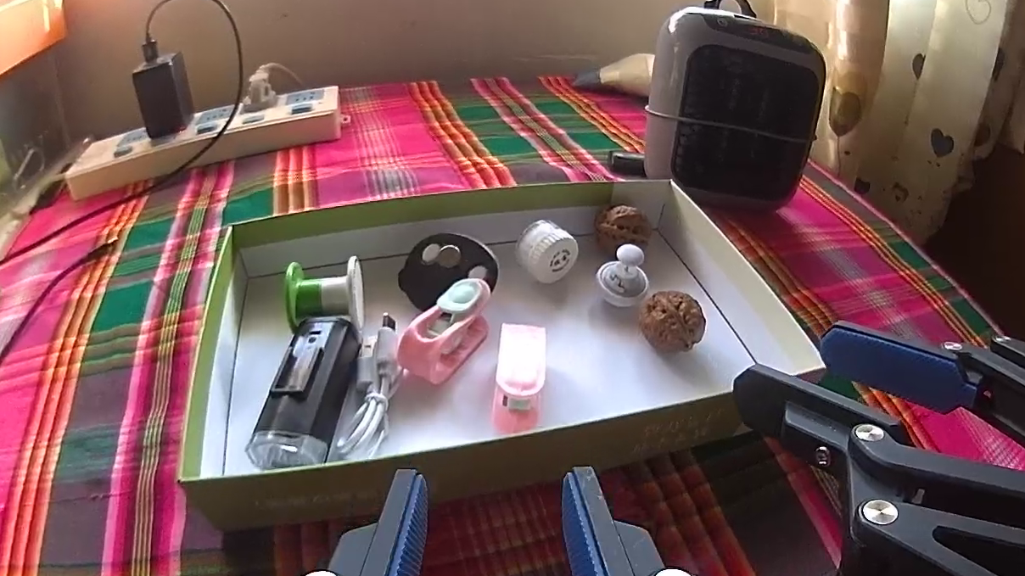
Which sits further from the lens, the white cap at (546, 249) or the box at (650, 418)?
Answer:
the white cap
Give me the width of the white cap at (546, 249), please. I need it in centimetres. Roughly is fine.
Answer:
3 cm
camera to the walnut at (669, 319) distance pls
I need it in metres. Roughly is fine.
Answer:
0.22 m
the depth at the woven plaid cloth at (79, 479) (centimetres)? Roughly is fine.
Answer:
17 cm
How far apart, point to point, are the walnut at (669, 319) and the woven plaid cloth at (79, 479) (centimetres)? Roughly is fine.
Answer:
27 cm
